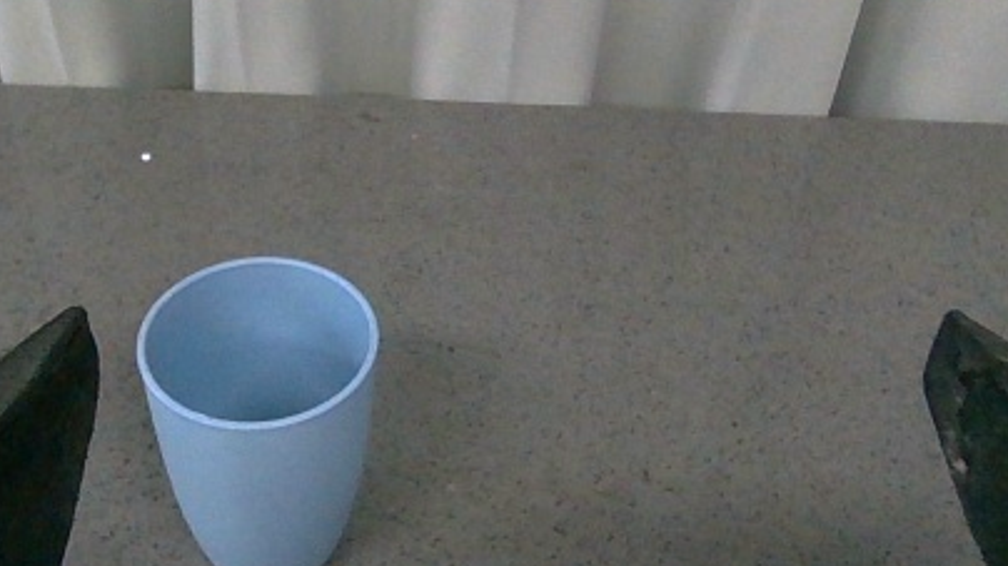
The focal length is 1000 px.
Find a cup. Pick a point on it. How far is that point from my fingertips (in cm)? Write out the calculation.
Where the fingertips would meet: at (497, 346), depth ≈ 10.2 cm
Cup: at (258, 347), depth ≈ 38.5 cm
Forward = object depth - fingertip depth = 38.5 - 10.2 = 28.3 cm
Right of the fingertips ≈ -6.8 cm
Down from the fingertips ≈ 6.0 cm
Total distance = sqrt(forward^2 + right^2 + down^2) = sqrt(28.3^2 + (-6.8)^2 + 6.0^2) = 29.7 cm
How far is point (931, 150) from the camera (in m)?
0.64
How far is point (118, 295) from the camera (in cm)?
50.2
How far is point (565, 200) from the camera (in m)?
0.58
